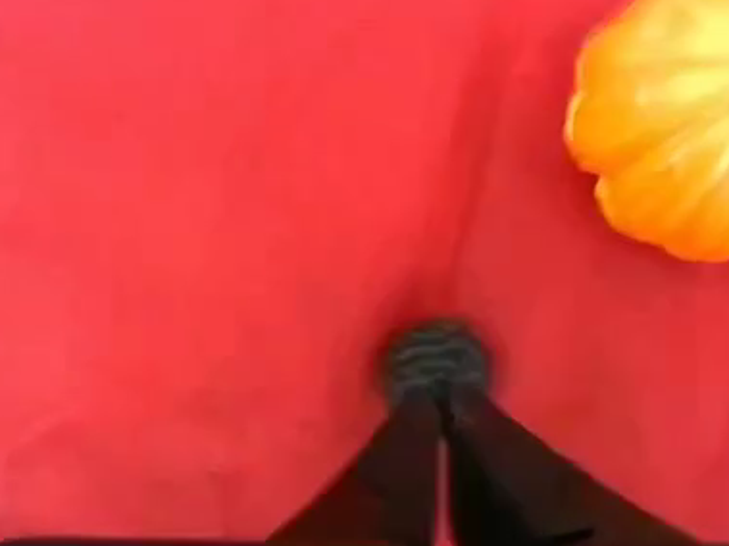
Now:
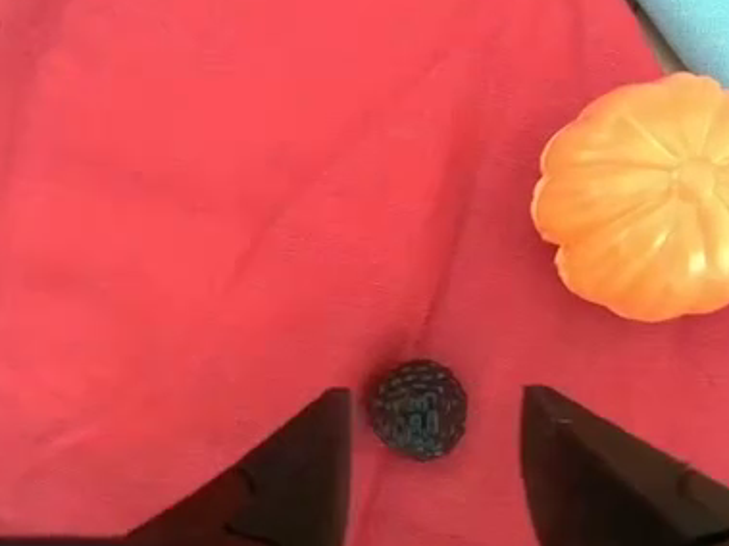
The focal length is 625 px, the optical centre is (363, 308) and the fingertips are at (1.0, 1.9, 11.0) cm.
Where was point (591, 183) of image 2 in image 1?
[639, 93]
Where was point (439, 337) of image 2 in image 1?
[462, 291]
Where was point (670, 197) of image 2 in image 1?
out of view
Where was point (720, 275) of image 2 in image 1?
out of view
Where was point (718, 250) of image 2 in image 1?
out of view
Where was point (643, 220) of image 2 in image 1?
[705, 134]
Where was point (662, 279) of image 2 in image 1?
out of view
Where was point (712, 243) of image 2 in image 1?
out of view
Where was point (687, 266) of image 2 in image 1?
out of view
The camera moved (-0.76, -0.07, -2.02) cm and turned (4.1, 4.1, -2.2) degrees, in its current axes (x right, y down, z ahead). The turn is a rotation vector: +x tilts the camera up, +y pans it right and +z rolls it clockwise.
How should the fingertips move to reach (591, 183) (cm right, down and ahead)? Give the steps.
In image 1: (639, 93)
Lens distortion: small
With the camera's turn undone = (639, 93) rotated by (-4.1, -4.1, 2.2) degrees = (589, 156)
Disparity in y = 156 - 183 = -27 px
Pixels from centre = 156 - 308 = -152 px
Depth = (focal length × move down - pixels from centre × move ahead) / disparity = (625 × (-0.07) - (-152) × (-2.02)) / (-27) = (-43.75 - 307.04) / (-27) = -350.79 / (-27) = 13.0 cm
Right of the camera = (x - centre x) × depth / focal length = (591 - 363) × 13.0 / 625 = 4.7 cm
Down from the camera = (y - centre y) × depth / focal length = (183 - 308) × 13.0 / 625 = -2.6 cm
Offset = (right, down, depth) - fingertips = (4.7, -2.6, 13.0) - (1.0, 1.9, 11.0) = (3.7, -4.5, 2.0) cm
If I closed now, would that point be between the fingertips? no
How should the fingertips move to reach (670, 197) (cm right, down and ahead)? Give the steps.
In image 1: out of view, so can't triangulate
Estimated depth ≈ 11.6 cm
Right of the camera = (x - centre x) × depth / focal length = (670 - 363) × 11.6 / 625 = 5.7 cm
Down from the camera = (y - centre y) × depth / focal length = (197 - 308) × 11.6 / 625 = -2.1 cm
Offset = (right, down, depth) - fingertips = (5.7, -2.1, 11.6) - (1.0, 1.9, 11.0) = (4.7, -4.0, 0.6) cm
If I closed now, would that point be between the fingertips? no
